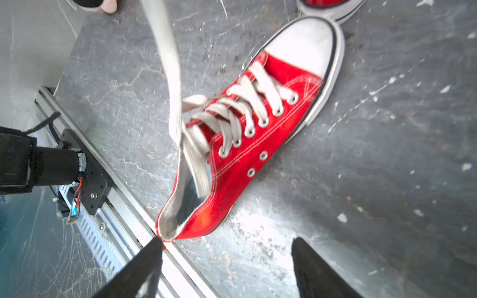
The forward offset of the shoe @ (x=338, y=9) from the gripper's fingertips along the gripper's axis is 14.1 cm.
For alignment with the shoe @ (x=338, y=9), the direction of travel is right.
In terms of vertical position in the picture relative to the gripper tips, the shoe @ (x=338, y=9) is further up.
